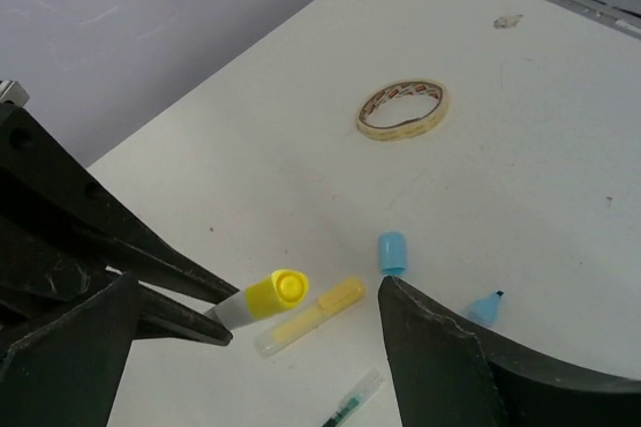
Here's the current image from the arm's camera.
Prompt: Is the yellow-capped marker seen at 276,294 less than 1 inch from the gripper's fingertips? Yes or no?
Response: yes

